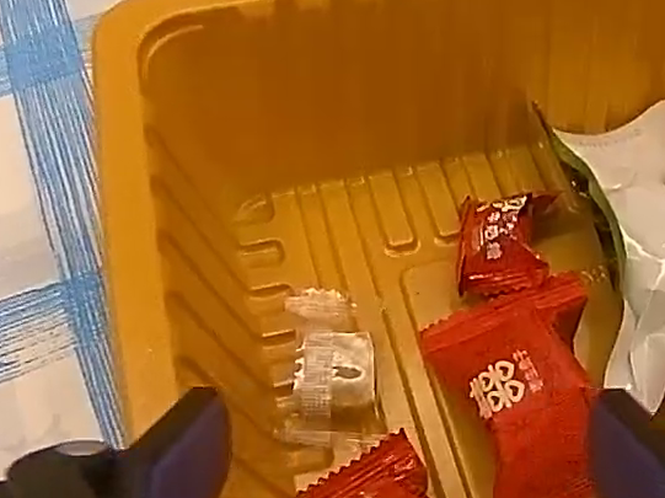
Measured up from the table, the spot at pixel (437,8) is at 5.4 cm.
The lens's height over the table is 23.4 cm.
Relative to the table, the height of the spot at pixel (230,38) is 5.5 cm.
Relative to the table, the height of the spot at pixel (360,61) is 4.1 cm.
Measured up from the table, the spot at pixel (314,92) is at 3.4 cm.
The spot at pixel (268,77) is 4.1 cm above the table.
